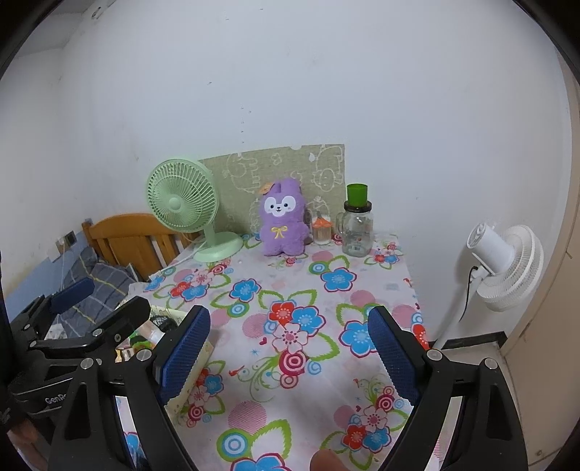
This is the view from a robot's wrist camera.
Q1. How far is the spot at (123,225) from me, looking through this camera (m)? Tell me briefly.
A1. Depth: 0.874 meters.

Q2. From the camera, how far is the spot at (168,279) (m)? Answer in a sentence.
A2. It's 0.589 meters away.

Q3. What's the range from the camera to the spot at (406,138) (m)? Answer in a sentence.
A3. I'd estimate 0.513 meters.

Q4. Which is more close to camera, the spot at (356,211) or the spot at (348,411)? Tell me briefly.
A4. the spot at (348,411)

Q5. quick q: the spot at (401,336) under 0.2 meters from the cam?
A5. yes

Q6. For this image, determine the depth of the spot at (220,348). Measure in m. Tell me briefly.
A6. About 0.373 meters from the camera.

